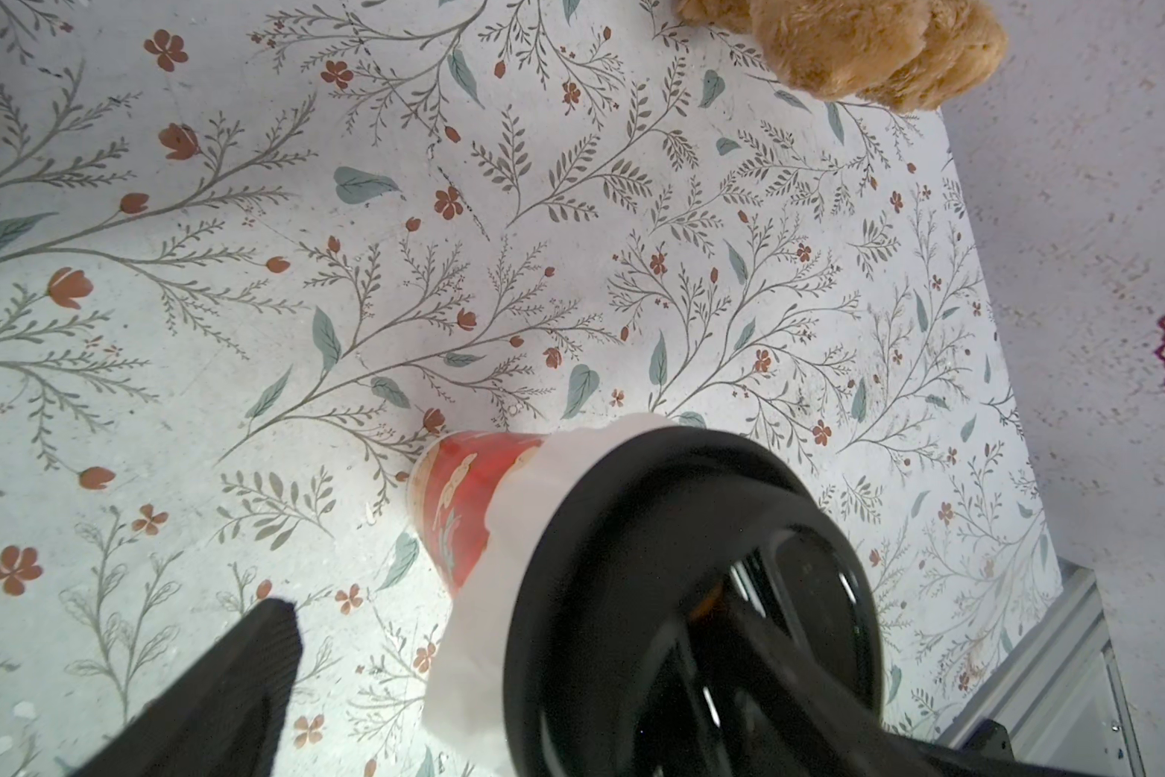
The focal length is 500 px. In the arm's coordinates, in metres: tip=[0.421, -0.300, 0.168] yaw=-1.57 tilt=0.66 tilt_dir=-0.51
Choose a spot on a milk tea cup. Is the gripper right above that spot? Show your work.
Milk tea cup: at (459, 509)
Going straight down, the gripper lands at: (512, 622)
Error right in the picture ≈ 0.013 m (as if seen from straight overhead; perspective puts the point's pixel left of the landing spot)
Error up in the picture ≈ 0.001 m
Picture right, in the arm's axes = (cos(yaw), sin(yaw)) = (cos(-1.57), sin(-1.57)) = (0.001, -1.000)
Picture up, in the arm's axes = (-sin(yaw), cos(yaw)) = (1.000, 0.001)
Move = error right × picture right + error up × picture up = 0.013 × (0.001, -1.000) + 0.001 × (1.000, 0.001) = (0.001, -0.013) m
Target = tip + move = (0.421, -0.300) + (0.001, -0.013) = (0.422, -0.313) m
Length of the move = √(0.001² + (-0.013)²) = 0.013 m
Lined up (within 0.02 m)? 0.013 < 0.02, so yes
